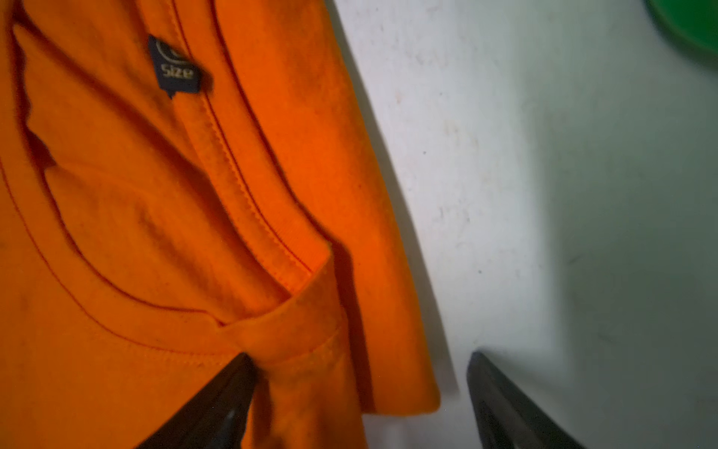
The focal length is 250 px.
> Work out how much the end effector should move sideways and vertically to point at the orange t-shirt @ [200, 234]. No need to be exact. Tell me briefly.
You'd go 5 cm to the left and 5 cm up.
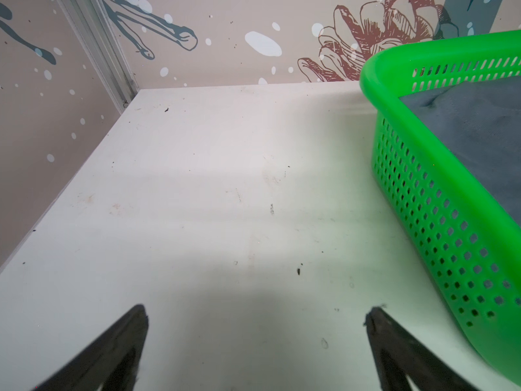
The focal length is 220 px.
> Work out how much the end effector should move sideways and vertically to point at the green basket @ [513, 329]. No need to be exact. Tell me briefly.
You'd go 12 cm to the right and 1 cm down.
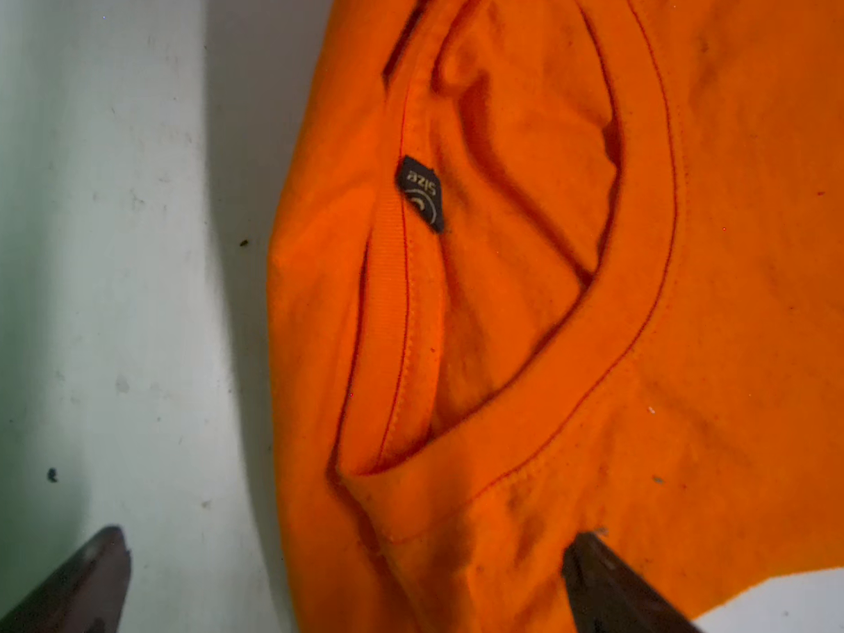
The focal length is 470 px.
> Work out how much the end effector should move sideways and vertically to point at the orange t-shirt @ [606, 356]. No need to be exact. Tell me briefly.
You'd go 7 cm to the right and 1 cm up.
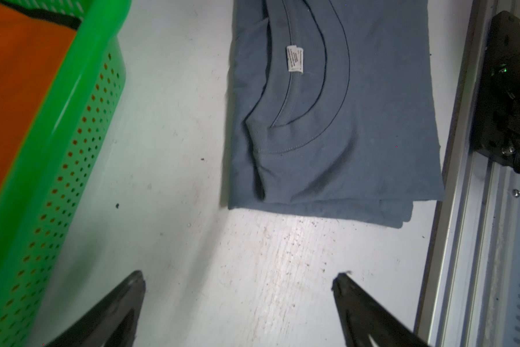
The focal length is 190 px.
> Work out how much the end effector should move sideways and vertically to point at the green basket @ [19, 242]. No need to be exact. Tell me briefly.
You'd go 10 cm to the left and 2 cm up.
